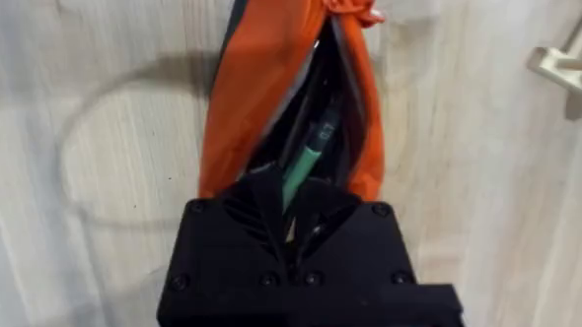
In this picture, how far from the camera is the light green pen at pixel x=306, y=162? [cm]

The depth is 19.6 cm.

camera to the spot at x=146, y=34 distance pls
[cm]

The spot at x=146, y=34 sits about 23.4 cm away.

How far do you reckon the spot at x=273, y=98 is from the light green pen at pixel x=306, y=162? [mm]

Somewhere around 38 mm.

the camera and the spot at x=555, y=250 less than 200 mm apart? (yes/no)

No.

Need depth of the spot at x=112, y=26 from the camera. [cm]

About 22.9 cm.

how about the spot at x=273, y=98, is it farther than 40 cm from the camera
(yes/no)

No.

